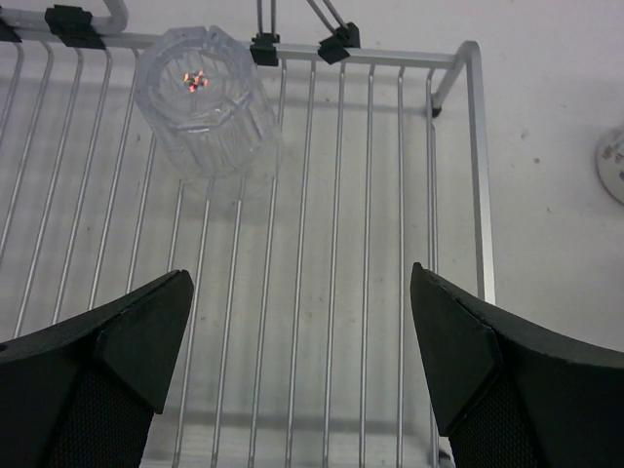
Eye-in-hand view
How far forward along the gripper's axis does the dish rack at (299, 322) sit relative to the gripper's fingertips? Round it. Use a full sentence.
The forward offset of the dish rack at (299, 322) from the gripper's fingertips along the gripper's pointing direction is 3 inches.
